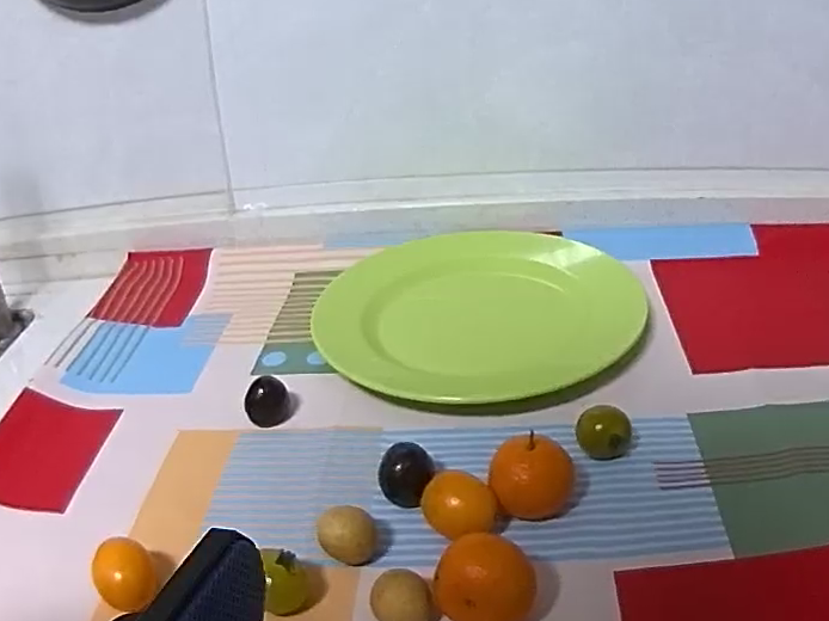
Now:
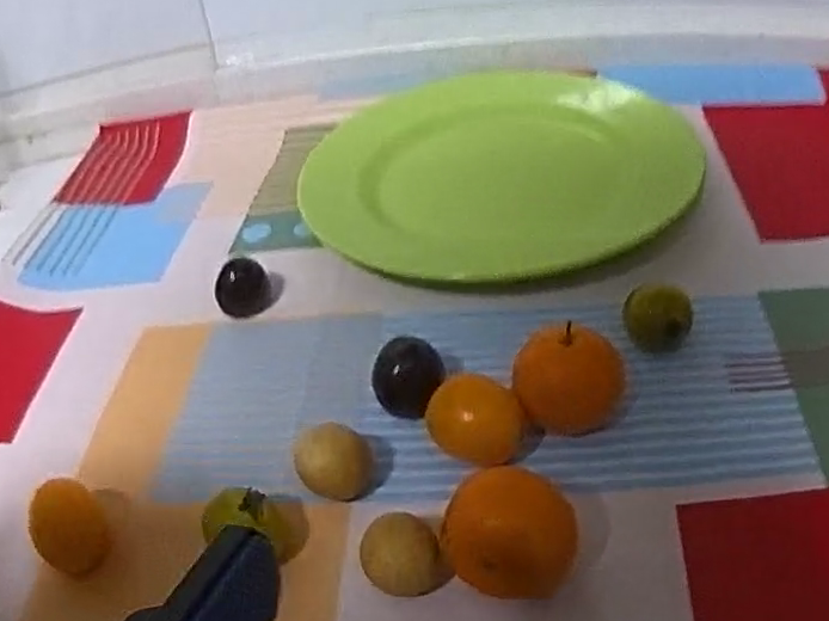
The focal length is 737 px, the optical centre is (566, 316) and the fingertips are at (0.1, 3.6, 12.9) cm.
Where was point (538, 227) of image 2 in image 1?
[508, 360]
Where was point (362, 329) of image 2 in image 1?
[366, 438]
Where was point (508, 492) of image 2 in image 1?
[486, 549]
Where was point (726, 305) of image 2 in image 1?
[660, 423]
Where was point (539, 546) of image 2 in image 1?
[510, 589]
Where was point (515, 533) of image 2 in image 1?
[492, 579]
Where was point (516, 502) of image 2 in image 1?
[493, 556]
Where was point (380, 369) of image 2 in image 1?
[384, 467]
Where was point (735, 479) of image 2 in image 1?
[662, 552]
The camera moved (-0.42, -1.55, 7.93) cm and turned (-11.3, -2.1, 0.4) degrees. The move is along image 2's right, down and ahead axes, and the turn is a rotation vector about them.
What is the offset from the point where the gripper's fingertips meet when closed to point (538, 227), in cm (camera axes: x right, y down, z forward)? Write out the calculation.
Same point in image 1: (508, 360)
Lens distortion: too large to triangulate
Depth ≈ 35.8 cm
Right of the camera = (x − centre x) × depth / focal length = (538 − 566) × 35.8 / 737 = -1.4 cm
Down from the camera = (y − centre y) × depth / focal length = (227 − 316) × 35.8 / 737 = -4.3 cm
Offset = (right, down, depth) − fingertips = (-1.4, -4.3, 35.8) − (0.1, 3.6, 12.9) = (-1.5, -7.9, 22.9) cm
Between the fingers? no
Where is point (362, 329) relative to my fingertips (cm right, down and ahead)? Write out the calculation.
Same point in image 1: (366, 438)
Lens distortion: too large to triangulate
Depth ≈ 31.2 cm
Right of the camera ≈ -8.9 cm
Down from the camera ≈ 0.5 cm
Offset = (right, down, depth) − fingertips = (-8.9, 0.5, 31.2) − (0.1, 3.6, 12.9) = (-9.0, -3.1, 18.3) cm
Between the fingers? no
